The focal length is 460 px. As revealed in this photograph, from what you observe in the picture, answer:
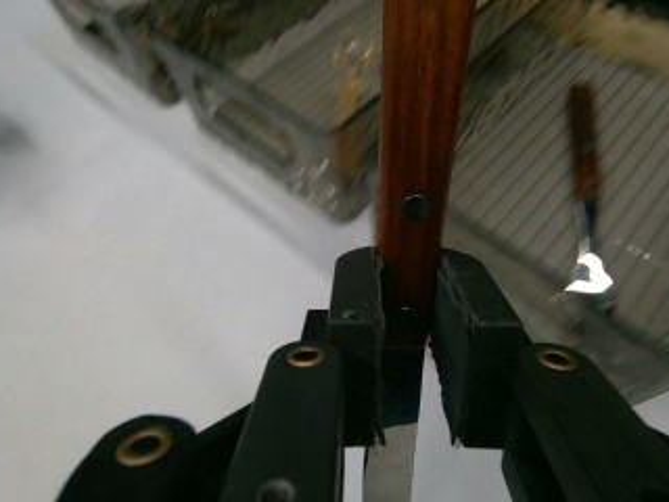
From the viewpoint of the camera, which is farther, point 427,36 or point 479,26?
point 479,26

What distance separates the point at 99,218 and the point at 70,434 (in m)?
0.136

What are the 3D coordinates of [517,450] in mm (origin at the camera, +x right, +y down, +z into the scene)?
(28, 30, 67)

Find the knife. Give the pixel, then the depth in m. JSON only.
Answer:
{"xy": [425, 134], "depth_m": 0.076}

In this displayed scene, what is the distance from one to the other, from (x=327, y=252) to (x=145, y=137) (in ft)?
0.572

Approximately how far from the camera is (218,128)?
0.307 meters

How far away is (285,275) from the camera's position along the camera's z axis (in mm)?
263

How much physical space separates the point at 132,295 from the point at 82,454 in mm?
85

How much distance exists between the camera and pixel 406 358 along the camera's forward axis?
0.093 m

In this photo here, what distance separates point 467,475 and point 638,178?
206 millimetres

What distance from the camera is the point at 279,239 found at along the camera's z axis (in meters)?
0.277

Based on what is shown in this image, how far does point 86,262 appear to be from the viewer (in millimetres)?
287

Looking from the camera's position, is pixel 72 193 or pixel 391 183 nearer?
pixel 391 183

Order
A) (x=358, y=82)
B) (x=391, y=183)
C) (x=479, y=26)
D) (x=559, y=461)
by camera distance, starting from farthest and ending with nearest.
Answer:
(x=358, y=82) > (x=479, y=26) > (x=391, y=183) > (x=559, y=461)

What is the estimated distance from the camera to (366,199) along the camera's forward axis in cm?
27.5

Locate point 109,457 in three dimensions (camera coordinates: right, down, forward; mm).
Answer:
(-27, 25, 55)

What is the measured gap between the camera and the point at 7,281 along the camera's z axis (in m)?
0.287

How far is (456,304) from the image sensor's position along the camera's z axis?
0.075m
